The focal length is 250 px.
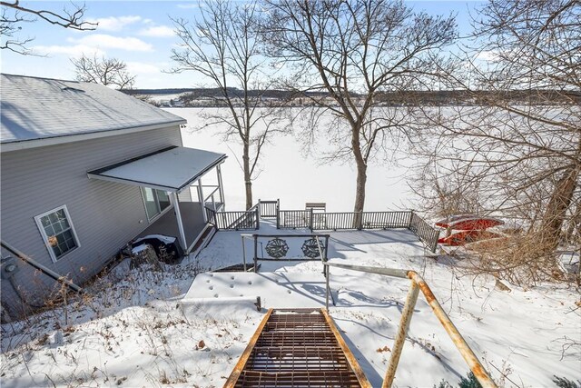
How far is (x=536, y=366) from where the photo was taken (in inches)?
127

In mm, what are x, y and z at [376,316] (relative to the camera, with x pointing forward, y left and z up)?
(4387, -1503, -2148)

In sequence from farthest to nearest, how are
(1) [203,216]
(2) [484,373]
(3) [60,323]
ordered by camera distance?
(1) [203,216] → (3) [60,323] → (2) [484,373]

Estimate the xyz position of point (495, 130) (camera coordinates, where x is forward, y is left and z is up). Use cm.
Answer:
(429, -350, 109)

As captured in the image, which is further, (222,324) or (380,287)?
(380,287)

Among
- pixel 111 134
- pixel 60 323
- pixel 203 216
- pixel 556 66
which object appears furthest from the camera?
pixel 203 216

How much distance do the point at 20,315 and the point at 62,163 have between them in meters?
3.69

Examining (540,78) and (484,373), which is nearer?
(484,373)

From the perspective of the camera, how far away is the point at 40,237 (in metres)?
6.18

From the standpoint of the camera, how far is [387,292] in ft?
19.2

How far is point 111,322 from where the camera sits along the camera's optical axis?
416 centimetres

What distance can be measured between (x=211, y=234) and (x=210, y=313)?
19.8 feet

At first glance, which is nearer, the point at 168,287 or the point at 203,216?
the point at 168,287

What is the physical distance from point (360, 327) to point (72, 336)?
440 cm

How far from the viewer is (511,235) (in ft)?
14.8

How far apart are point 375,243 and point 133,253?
856 cm

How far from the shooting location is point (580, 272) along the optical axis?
4316mm

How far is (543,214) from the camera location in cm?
391

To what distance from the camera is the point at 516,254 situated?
4043mm

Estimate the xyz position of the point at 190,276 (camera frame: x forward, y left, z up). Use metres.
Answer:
(6.54, 2.62, -2.16)

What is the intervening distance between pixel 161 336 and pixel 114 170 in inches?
257

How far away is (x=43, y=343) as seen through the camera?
11.9 feet

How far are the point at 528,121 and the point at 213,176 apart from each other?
18189 millimetres
